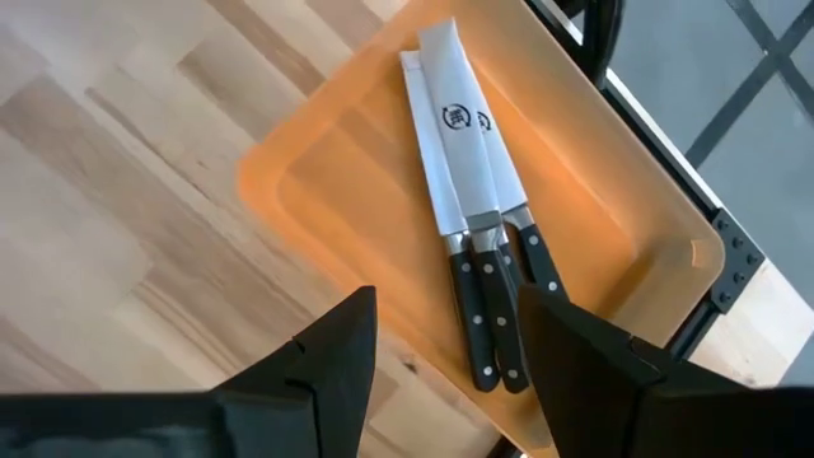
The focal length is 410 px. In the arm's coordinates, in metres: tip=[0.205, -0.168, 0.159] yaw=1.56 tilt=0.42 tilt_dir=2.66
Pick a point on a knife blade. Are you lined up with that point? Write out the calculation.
Knife blade: at (450, 222)
Going straight down, the gripper lands at: (380, 259)
Gap right in the picture ≈ 0.045 m
Gap up in the picture ≈ 0.025 m
Picture right, in the arm's axes = (cos(yaw), sin(yaw)) = (cos(1.56), sin(1.56)) = (0.011, 1.000)
Picture up, in the arm's axes = (-sin(yaw), cos(yaw)) = (-1.000, 0.011)
Move = gap right * picture right + gap up * picture up = 0.045 * (0.011, 1.000) + 0.025 * (-1.000, 0.011) = (-0.025, 0.045) m
Goal = tip + move = (0.205, -0.168) + (-0.025, 0.045) = (0.180, -0.123) m
Distance to move = sqrt((-0.025)^2 + 0.045^2) = 0.051 m
Lined up (within 0.02 m)? 0.051 >= 0.02, so no
